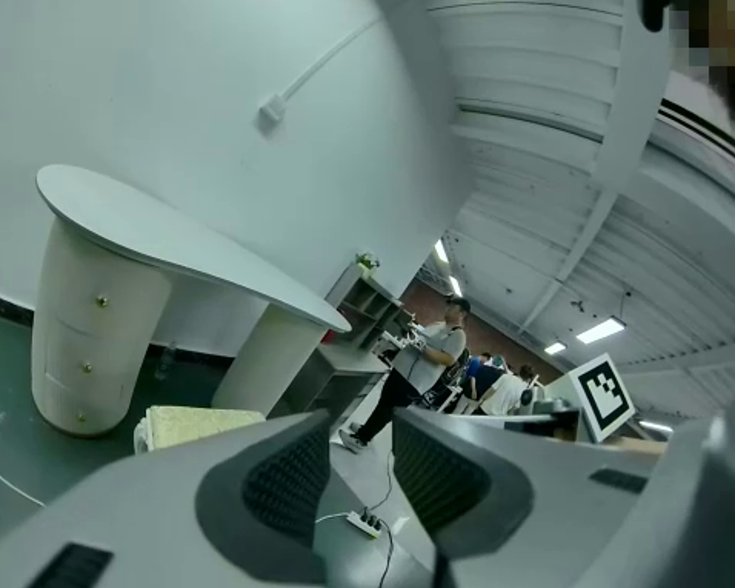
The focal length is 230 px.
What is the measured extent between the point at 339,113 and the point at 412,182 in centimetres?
83.2

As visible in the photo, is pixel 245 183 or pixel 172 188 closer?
pixel 172 188

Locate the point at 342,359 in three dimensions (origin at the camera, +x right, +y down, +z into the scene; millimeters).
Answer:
(-184, 479, 1651)

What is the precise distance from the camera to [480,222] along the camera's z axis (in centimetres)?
289.3

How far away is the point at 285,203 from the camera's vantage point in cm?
109.5

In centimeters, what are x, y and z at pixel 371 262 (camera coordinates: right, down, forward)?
(2.8, -22.9, 166.6)

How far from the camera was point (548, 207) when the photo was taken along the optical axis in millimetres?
1899

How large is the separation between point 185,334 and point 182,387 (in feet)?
0.893

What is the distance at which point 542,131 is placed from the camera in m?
1.289

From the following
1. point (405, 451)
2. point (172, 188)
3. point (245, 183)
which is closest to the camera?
point (405, 451)

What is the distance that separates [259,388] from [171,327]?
1.835ft

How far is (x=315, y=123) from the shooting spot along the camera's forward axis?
0.973 m

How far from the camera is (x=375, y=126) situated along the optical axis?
120.4 centimetres

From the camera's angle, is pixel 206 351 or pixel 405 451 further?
pixel 206 351

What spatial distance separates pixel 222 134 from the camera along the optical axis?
73.2 cm

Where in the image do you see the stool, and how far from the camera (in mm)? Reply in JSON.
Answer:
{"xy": [196, 428], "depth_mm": 440}

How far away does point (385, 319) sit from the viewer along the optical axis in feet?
7.252

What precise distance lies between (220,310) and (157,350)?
406mm
